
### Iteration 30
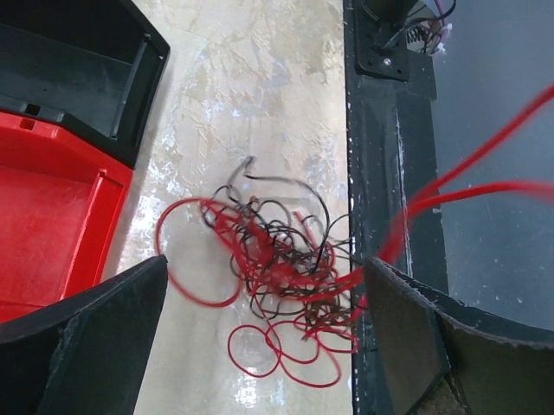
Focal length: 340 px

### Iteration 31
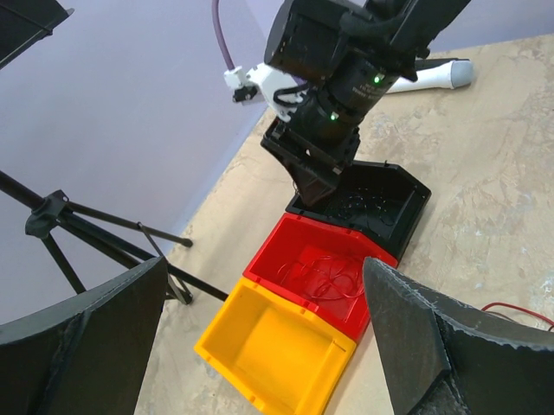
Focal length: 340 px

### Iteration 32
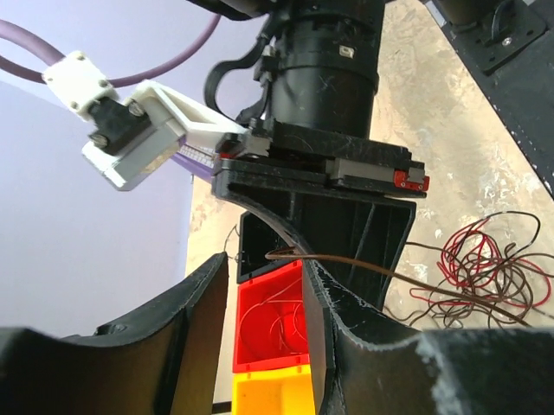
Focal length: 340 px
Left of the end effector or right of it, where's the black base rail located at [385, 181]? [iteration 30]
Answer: right
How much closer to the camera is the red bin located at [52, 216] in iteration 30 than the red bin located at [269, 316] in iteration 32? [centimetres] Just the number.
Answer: 24.0
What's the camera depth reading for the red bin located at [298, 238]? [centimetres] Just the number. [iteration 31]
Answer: 55.5
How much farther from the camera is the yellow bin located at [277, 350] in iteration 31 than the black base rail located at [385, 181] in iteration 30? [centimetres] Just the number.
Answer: 11.6
